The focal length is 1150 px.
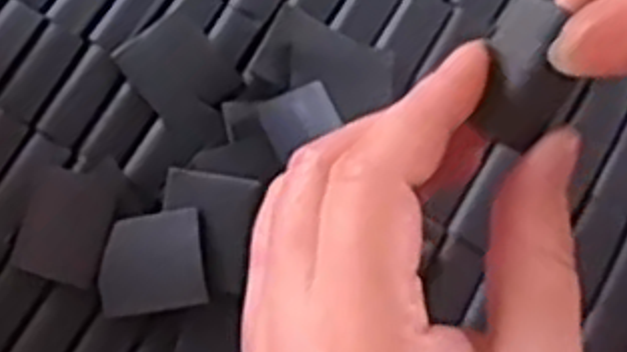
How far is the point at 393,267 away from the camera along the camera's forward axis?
0.793 ft

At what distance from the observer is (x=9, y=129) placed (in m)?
0.333

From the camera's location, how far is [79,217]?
323 mm

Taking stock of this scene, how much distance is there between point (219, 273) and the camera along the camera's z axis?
0.313m

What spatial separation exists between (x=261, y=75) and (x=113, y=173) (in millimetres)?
52

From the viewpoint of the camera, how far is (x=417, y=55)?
35.0 centimetres

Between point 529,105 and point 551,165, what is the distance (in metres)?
0.015

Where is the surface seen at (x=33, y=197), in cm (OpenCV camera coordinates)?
(-8.1, 0.6, 32.5)

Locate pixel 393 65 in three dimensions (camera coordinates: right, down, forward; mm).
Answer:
(23, -33, 347)

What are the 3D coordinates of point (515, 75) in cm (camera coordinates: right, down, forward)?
(4.5, -2.3, 26.6)

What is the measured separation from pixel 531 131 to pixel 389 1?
0.098m

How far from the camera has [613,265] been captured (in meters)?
0.343

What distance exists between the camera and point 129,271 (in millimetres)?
317

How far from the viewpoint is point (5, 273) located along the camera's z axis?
12.59 inches

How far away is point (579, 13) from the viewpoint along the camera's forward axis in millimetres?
255

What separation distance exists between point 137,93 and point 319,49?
0.182ft

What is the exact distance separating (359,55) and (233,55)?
0.037 metres

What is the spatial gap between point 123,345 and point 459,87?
0.124m
